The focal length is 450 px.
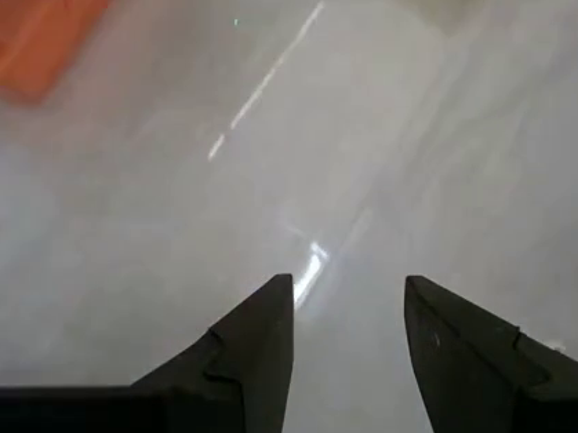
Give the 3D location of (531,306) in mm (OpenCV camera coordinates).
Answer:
(152, 56, 271)

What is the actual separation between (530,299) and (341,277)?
0.125 metres

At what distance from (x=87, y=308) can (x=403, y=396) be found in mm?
173

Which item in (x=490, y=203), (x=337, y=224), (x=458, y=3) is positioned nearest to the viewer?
(x=337, y=224)

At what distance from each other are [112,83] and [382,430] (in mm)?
240

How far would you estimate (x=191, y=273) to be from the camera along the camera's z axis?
236 mm

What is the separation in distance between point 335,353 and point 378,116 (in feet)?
0.471

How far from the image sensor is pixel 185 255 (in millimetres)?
238

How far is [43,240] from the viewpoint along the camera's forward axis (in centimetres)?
22.6

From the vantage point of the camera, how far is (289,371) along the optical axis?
0.095 m

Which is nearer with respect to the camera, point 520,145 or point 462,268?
point 462,268

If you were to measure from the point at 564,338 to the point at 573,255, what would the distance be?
2.13 inches

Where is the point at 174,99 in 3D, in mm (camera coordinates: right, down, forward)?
(-64, -65, 252)

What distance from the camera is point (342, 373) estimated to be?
242mm

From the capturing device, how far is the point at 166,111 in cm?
25.0

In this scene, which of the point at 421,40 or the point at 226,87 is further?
the point at 421,40

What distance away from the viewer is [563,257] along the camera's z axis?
0.926 ft

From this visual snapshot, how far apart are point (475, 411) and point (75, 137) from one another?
0.232 meters

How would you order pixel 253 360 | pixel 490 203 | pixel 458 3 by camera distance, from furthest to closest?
pixel 458 3, pixel 490 203, pixel 253 360

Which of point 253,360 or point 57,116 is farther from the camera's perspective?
point 57,116

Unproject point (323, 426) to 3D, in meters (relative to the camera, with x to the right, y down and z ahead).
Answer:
(0.018, 0.111, 0.235)

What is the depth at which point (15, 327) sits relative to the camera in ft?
0.710

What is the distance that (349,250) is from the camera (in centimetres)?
25.5
